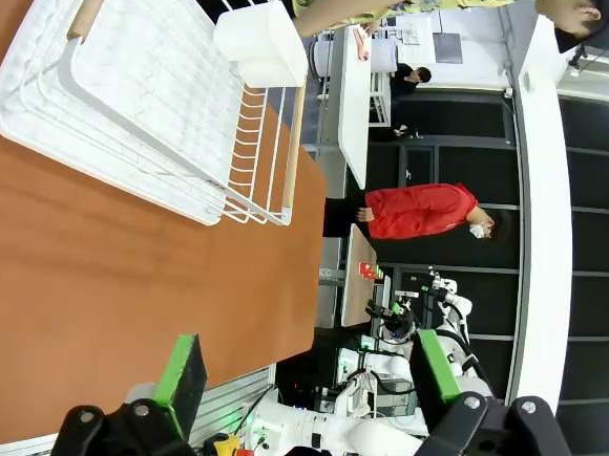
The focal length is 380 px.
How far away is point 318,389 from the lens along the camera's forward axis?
2.01m

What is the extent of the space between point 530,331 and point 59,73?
4870 millimetres

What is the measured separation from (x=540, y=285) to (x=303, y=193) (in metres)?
4.17

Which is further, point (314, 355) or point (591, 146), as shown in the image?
point (591, 146)

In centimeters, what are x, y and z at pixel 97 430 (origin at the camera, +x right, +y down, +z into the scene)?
(-5.8, 5.7, 8.5)

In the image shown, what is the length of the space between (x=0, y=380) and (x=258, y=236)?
591 mm

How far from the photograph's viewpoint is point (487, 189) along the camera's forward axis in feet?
15.80

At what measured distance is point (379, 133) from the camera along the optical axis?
5.58 meters

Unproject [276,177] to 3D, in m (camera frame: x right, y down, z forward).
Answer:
(-0.064, -0.117, 0.877)

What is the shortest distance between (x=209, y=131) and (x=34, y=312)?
1.301ft

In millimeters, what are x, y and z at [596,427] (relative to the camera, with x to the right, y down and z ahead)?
(3719, 2499, 3292)

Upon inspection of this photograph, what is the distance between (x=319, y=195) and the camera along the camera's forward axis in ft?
4.07

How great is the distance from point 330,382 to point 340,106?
4.739 ft

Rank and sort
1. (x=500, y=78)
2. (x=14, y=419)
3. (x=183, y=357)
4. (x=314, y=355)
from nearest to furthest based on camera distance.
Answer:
(x=183, y=357)
(x=14, y=419)
(x=314, y=355)
(x=500, y=78)

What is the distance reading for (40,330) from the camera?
30.0 cm

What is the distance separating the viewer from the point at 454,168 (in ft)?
16.66

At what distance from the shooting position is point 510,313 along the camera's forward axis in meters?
4.23

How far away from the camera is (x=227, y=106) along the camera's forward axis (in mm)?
642

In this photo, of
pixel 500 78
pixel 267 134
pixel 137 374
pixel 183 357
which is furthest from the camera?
pixel 500 78

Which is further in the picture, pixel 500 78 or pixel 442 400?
pixel 500 78

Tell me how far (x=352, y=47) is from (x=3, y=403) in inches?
65.74

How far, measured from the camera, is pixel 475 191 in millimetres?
4883

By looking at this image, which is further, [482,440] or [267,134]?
[267,134]
